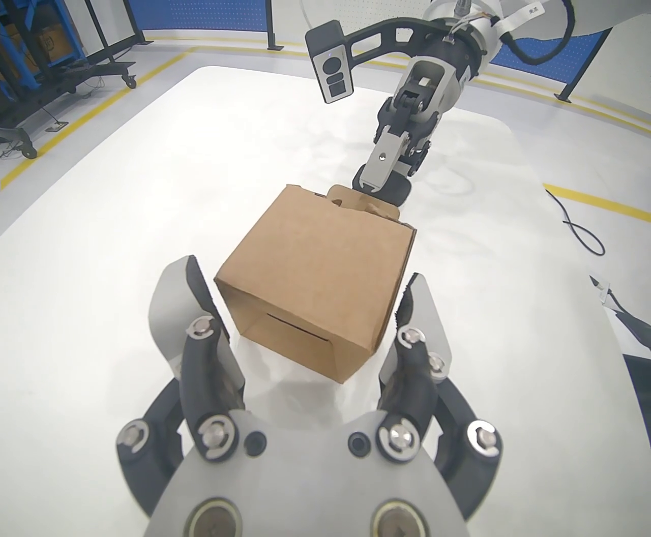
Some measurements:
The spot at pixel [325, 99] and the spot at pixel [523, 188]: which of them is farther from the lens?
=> The spot at pixel [523, 188].
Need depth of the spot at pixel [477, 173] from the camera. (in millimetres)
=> 319 mm.
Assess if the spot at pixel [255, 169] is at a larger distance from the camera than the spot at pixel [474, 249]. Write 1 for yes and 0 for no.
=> 1
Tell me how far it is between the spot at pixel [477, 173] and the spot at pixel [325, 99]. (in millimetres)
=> 224 mm.
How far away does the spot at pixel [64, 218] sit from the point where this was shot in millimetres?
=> 224 mm.
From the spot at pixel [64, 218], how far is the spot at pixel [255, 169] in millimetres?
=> 199 mm.
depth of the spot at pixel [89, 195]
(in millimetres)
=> 243 mm.
